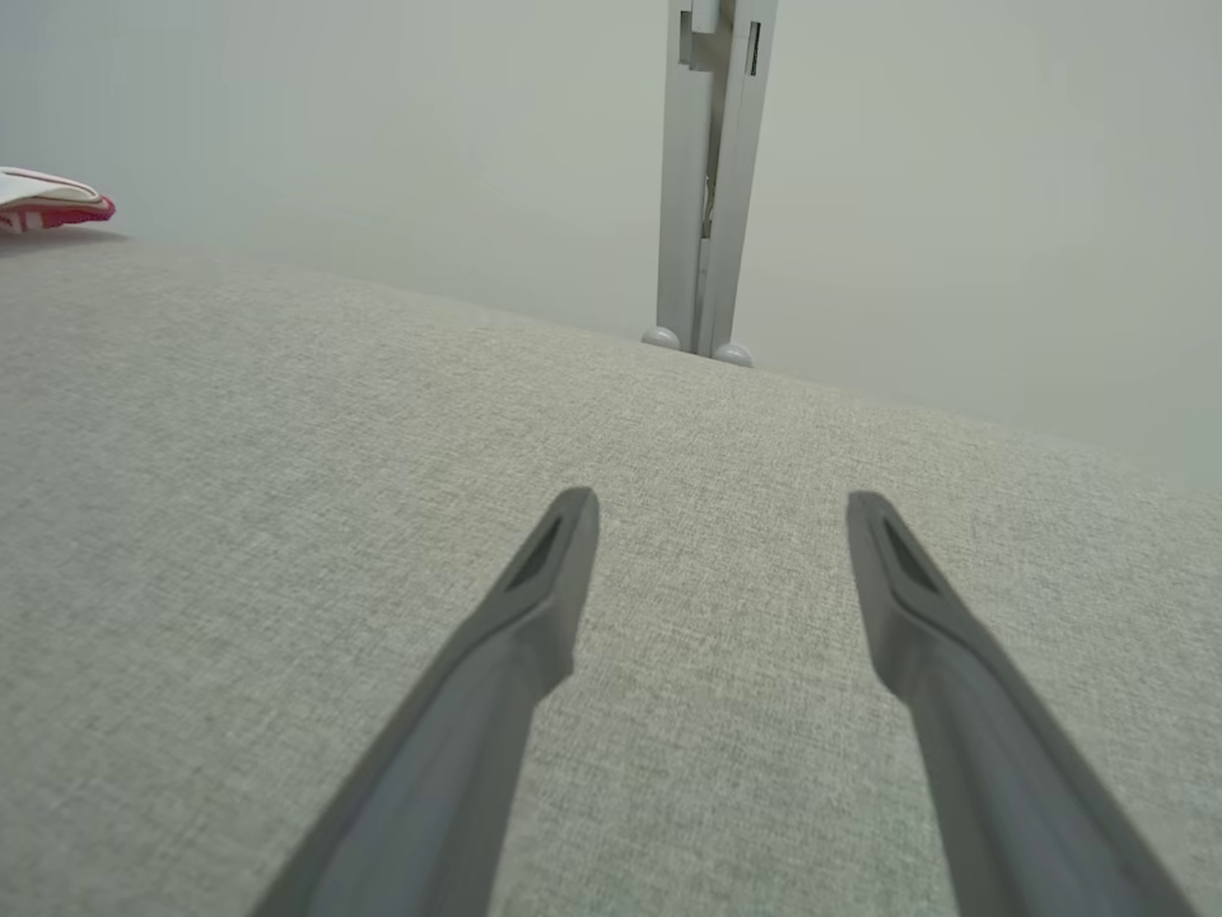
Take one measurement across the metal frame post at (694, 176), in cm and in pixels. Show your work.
Actual size ~ 7.9 cm
Edges: (662, 174), (752, 181)
Size in the image = sqrt((752 - 662)**2 + (181 - 174)**2) = 90 px
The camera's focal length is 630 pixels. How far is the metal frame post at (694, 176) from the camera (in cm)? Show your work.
Depth = focal length * actual size / size in the image = 630 * 7.9 / 90 = 55.3 cm
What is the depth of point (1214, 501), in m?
0.250
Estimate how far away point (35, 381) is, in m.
0.226
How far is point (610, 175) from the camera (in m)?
0.558
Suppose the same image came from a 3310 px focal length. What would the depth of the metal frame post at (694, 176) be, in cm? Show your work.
Depth = focal length * actual size / size in the image = 3310 * 7.9 / 90 = 290.5 cm
